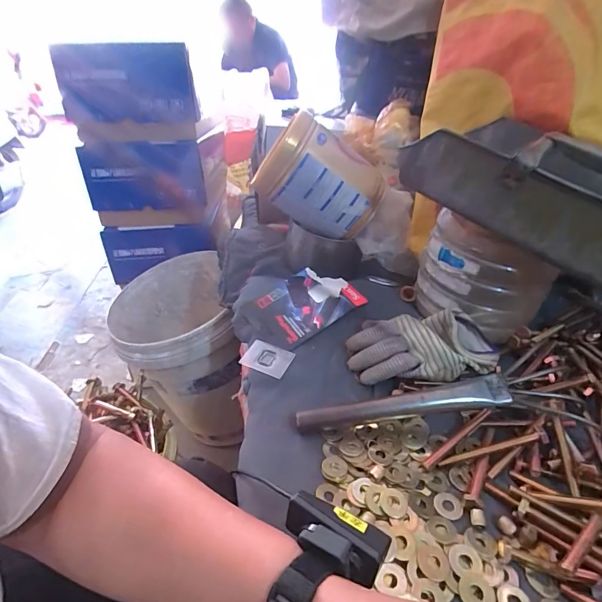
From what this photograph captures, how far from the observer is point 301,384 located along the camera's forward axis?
456 mm

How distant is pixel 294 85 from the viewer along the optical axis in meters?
1.988

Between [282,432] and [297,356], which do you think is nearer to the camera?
[282,432]

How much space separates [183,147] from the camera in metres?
0.928

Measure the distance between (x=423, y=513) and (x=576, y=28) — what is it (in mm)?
655

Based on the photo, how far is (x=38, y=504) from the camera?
272 mm

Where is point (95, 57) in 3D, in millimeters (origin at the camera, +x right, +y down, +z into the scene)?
(-463, -548, 861)

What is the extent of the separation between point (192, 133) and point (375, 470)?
83.7 cm

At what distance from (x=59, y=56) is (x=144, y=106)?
0.213 meters

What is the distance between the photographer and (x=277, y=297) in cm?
54.5

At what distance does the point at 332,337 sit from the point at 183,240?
658 millimetres

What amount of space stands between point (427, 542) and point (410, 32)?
2.545 ft

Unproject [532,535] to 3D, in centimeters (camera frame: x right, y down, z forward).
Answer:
(19.2, 19.4, 31.7)

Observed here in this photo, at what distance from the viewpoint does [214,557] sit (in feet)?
0.790

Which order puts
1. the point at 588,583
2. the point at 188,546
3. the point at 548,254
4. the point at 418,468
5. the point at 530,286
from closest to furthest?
the point at 188,546
the point at 588,583
the point at 418,468
the point at 548,254
the point at 530,286

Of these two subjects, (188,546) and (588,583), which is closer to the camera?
(188,546)

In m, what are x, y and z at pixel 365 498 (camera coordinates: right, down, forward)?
(0.057, 0.177, 0.342)

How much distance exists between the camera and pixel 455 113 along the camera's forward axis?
631mm

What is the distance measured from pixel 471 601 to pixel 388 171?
63.4cm

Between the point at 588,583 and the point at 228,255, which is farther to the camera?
the point at 228,255

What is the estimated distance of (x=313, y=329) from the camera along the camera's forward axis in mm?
511

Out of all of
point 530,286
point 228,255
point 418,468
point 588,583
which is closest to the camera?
point 588,583

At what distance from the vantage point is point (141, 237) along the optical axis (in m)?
1.016
